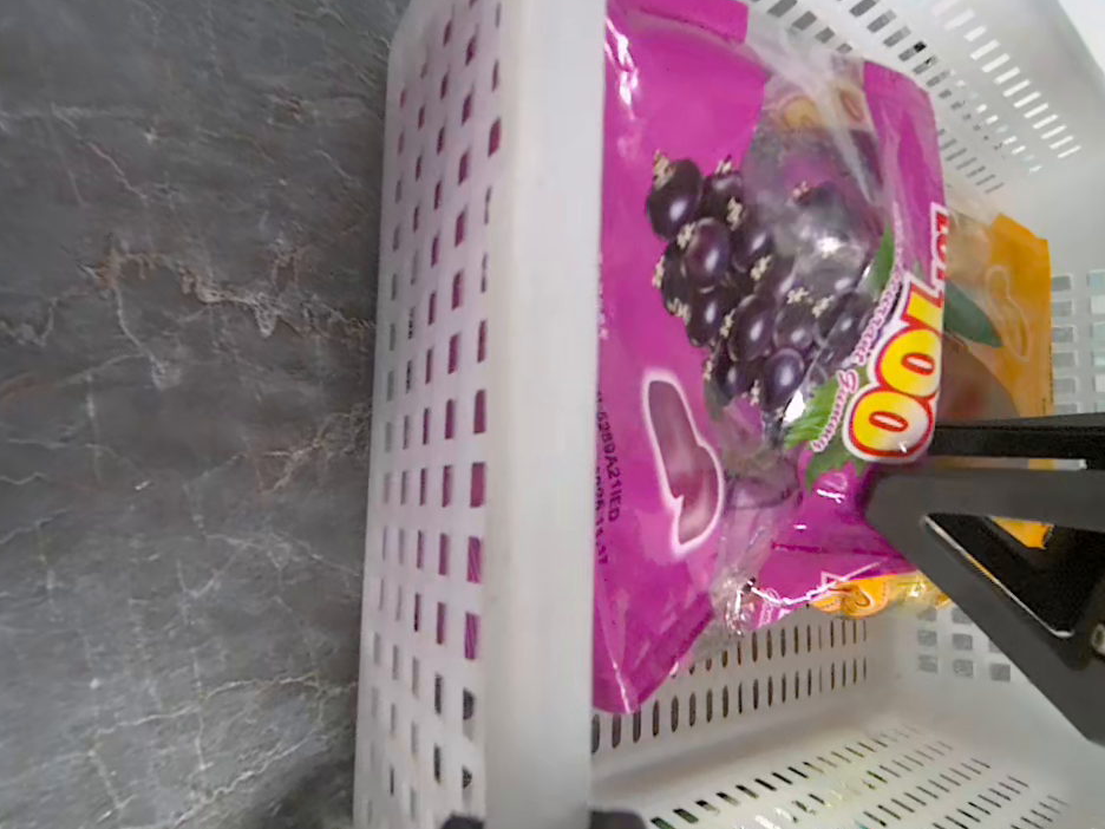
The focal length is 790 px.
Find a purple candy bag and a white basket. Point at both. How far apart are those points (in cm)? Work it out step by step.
Purple candy bag: at (775, 182), depth ≈ 17.0 cm
White basket: at (886, 807), depth ≈ 26.0 cm
Difference across the image ≈ 17.9 cm
Depth difference = 26.0 - 17.0 = 9.0 cm
Straight-line distance = √(difference across the image² + depth difference²) = √(17.9² + 9.0²) = 20.0 cm
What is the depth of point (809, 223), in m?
0.174
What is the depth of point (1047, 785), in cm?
29.5
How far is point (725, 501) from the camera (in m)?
0.176
